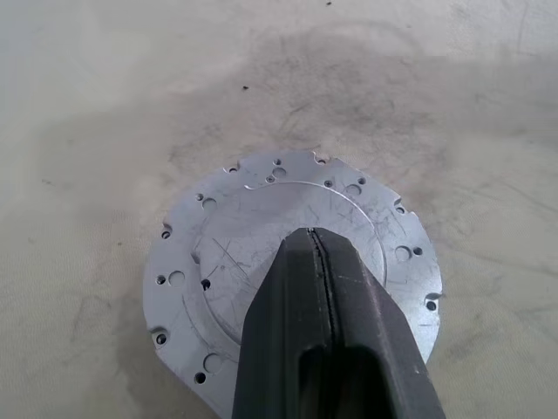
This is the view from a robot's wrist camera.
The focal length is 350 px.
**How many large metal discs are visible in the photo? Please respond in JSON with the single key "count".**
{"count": 1}

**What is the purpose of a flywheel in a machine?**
A flywheel stores rotational energy and helps to keep a machine's speed steady.

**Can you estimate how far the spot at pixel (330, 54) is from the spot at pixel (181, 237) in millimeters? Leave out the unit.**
145

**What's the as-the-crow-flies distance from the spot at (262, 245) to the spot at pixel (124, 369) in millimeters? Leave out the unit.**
60

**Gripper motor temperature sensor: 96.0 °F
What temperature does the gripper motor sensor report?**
96.0 °F

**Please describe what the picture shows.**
A dark gripper extends over a scratched, silver-coloured metal disc with small holes around its rim, which rests on a pale, smudged surface.

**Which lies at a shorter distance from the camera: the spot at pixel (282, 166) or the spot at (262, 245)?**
spot at (262, 245)

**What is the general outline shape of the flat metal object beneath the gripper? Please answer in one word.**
Round

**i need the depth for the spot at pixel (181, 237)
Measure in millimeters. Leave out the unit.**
126

